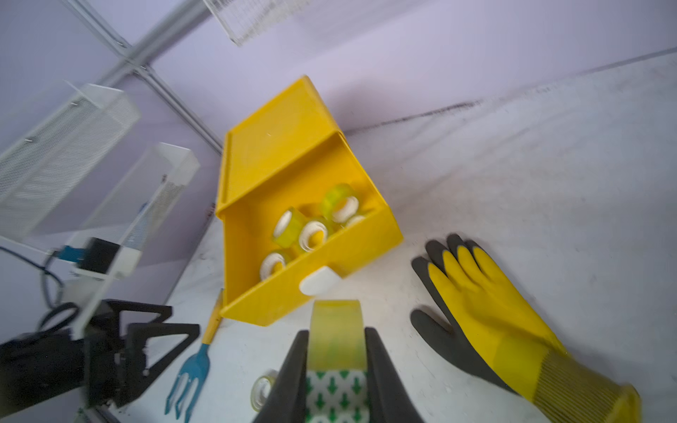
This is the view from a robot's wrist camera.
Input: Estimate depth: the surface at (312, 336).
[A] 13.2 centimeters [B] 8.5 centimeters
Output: [B] 8.5 centimeters
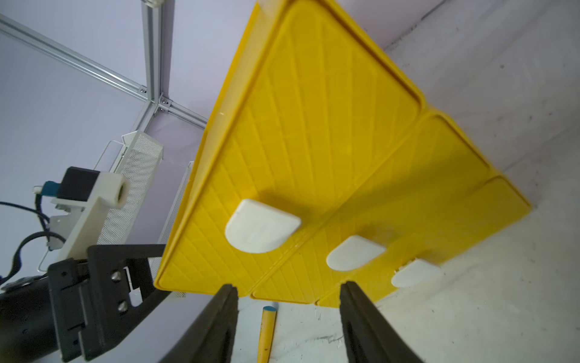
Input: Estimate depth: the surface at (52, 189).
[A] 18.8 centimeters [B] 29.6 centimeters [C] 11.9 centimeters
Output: [A] 18.8 centimeters
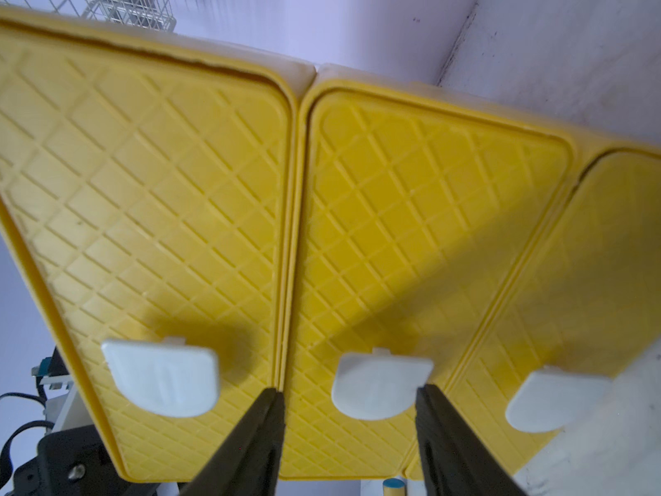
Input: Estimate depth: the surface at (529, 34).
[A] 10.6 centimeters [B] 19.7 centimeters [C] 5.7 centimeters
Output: [B] 19.7 centimeters
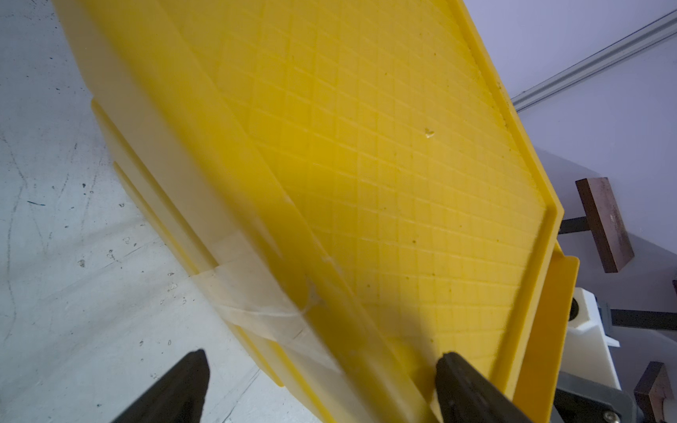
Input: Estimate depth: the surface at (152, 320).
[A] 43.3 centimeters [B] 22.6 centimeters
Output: [B] 22.6 centimeters
